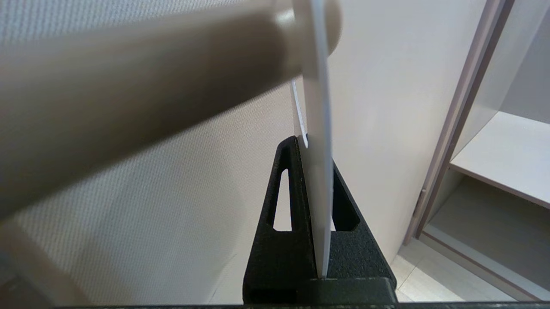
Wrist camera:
1. camera to the surface at (347, 48) distance pls
Reply in plain English.
The camera is 27.6cm from the surface at (347, 48).
2. I'd like the distance from the camera to the surface at (160, 289). Reply in plain English.
Roughly 20.8cm.
3. What's the distance to the surface at (486, 245) from the camera position? Reply in plain English.
That's 105.1cm.
4. Range to the surface at (384, 66)? Reply in plain English.
35.5cm.
5. Compared with the surface at (379, 80), is the surface at (429, 286) farther from the camera? True or false?
True
6. Is the surface at (500, 181) less than 190cm out from the lens? True or false?
True
